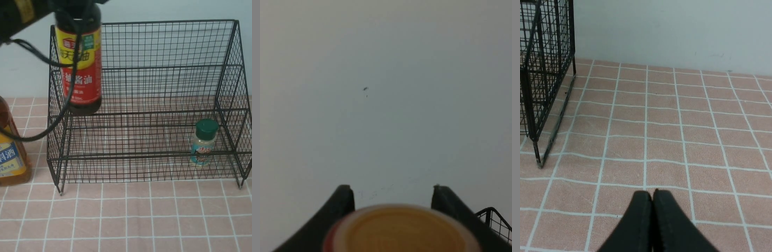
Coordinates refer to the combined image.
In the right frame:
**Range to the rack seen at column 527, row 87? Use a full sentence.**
The camera sees the rack seen at column 527, row 87 at a depth of 28.4 cm.

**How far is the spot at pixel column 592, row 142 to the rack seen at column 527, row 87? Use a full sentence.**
The rack seen at column 527, row 87 lies at a distance from the spot at pixel column 592, row 142 of about 13.5 cm.

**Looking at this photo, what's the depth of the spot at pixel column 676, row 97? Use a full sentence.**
From the viewpoint of this photo, the spot at pixel column 676, row 97 is 51.7 cm away.

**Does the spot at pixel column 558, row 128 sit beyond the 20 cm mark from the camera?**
Yes

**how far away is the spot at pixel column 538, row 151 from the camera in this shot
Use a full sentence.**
From the lens, the spot at pixel column 538, row 151 is about 34.0 cm away.

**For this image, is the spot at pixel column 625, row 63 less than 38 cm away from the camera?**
No

